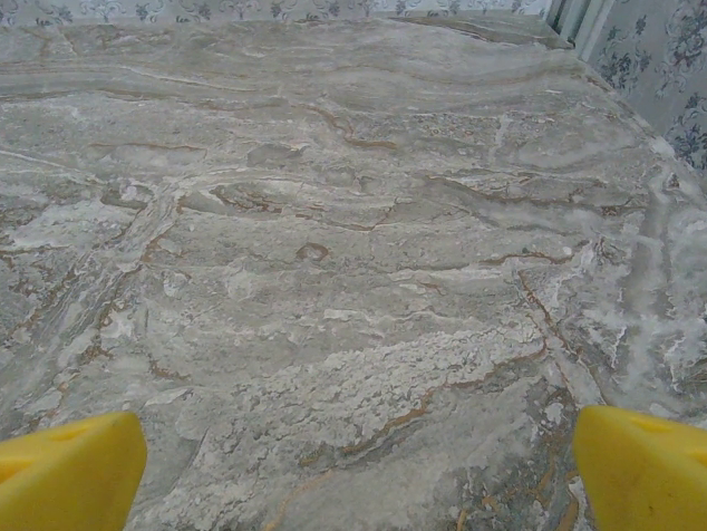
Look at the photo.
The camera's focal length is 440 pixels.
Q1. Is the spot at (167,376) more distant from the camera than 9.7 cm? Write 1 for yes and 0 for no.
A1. 1

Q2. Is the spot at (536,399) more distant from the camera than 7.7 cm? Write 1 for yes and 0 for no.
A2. 1

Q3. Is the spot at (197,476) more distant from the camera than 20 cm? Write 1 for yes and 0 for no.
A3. 0

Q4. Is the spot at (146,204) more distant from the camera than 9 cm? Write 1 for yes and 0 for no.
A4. 1

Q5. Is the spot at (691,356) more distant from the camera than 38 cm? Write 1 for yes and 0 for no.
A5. 0

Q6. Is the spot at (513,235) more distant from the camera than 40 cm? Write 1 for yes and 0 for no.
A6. 0

